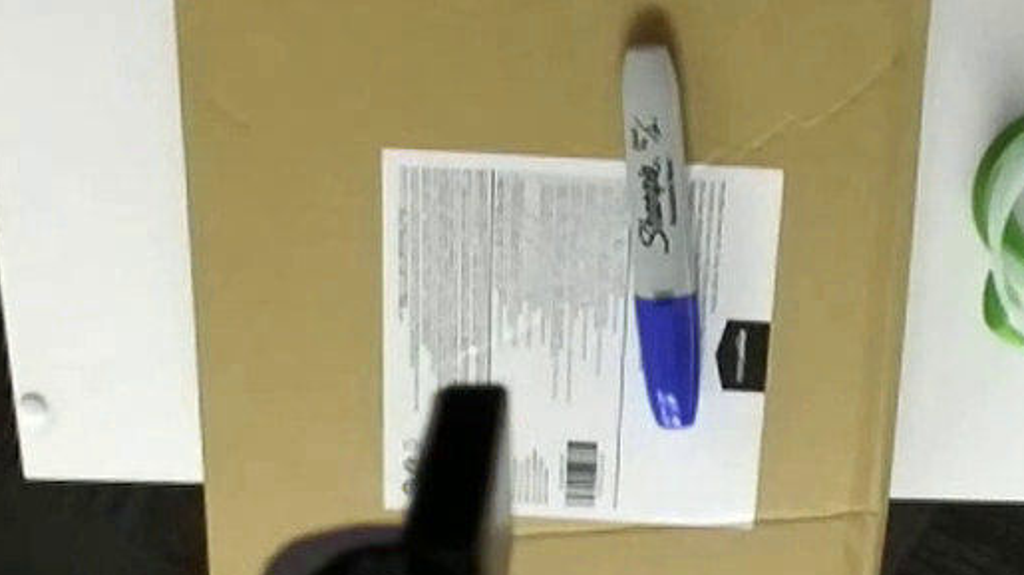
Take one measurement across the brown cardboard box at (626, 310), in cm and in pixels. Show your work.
Real size ≈ 25.3 cm
Edge pixels: (193, 285), (904, 327)
Apparent size = √((904 − 193)² + (327 − 285)²) = 712 px
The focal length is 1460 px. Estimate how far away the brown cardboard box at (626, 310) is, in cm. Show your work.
Distance from the camera = focal length × real size ÷ apparent size = 1460 × 25.3 ÷ 712 = 51.9 cm
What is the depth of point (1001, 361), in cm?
61.8
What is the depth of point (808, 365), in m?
0.53
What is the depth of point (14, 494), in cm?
132.0
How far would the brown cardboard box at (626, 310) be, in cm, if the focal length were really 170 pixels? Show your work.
Distance from the camera = focal length × real size ÷ apparent size = 170 × 25.3 ÷ 712 = 6.0 cm
